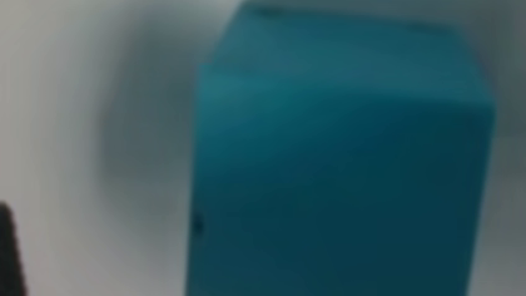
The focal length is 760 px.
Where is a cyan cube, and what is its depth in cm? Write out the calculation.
Pixel: (345, 126)
Edges: (194, 166), (481, 196)
Size in pixels = sqrt((481 - 194)**2 + (196 - 166)**2) = 289 px
True size ~ 3.8 cm
Depth = focal length * true size / size in pixels = 760 * 3.8 / 289 = 10.0 cm
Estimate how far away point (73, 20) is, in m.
0.14
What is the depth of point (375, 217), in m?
0.10
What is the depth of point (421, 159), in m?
0.10
